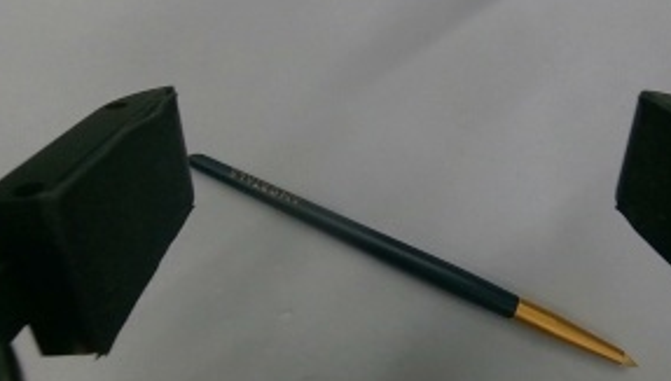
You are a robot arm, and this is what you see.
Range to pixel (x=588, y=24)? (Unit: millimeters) It's roughly 162 millimeters from the lens.
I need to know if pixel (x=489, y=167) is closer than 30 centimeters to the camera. Yes.
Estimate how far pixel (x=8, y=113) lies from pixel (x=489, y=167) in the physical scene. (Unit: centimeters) Somewhere around 15.2 centimeters.
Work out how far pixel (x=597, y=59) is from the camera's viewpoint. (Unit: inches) It's roughly 6.3 inches from the lens.
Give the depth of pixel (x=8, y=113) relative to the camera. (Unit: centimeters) Depth: 16.6 centimeters.
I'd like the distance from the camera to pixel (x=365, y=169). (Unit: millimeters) Close to 159 millimeters.
